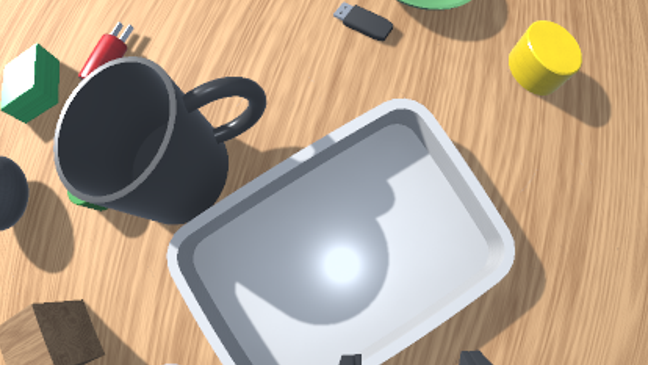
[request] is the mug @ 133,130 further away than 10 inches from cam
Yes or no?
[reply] no
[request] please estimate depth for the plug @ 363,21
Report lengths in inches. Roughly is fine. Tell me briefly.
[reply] 10 inches from the camera.
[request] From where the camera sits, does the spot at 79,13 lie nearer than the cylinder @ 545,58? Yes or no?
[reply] no
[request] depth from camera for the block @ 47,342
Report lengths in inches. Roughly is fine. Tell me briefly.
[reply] 6 inches or so.
